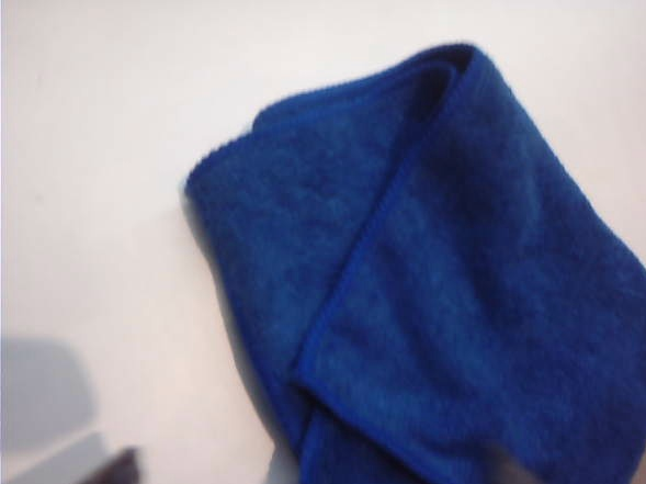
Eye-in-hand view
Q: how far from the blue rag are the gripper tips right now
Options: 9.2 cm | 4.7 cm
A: 9.2 cm
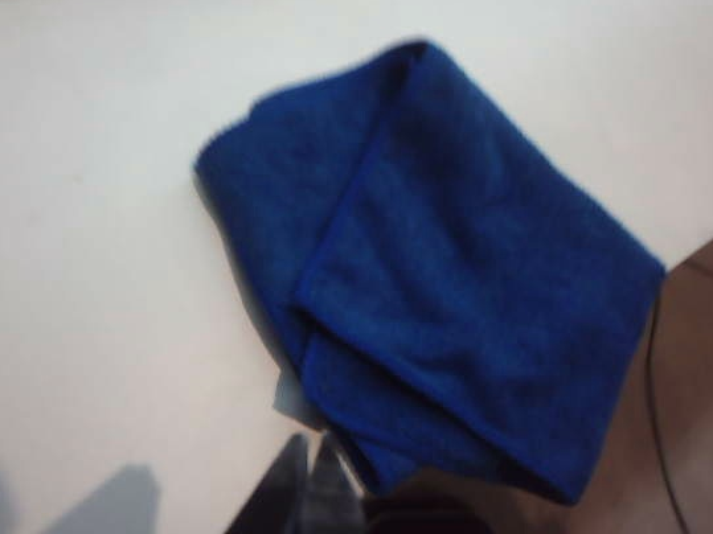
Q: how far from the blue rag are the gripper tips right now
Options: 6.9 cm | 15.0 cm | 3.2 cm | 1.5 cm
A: 15.0 cm
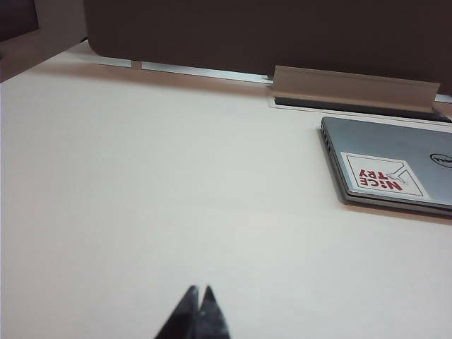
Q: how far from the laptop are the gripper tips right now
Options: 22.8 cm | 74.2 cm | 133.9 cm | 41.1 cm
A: 41.1 cm
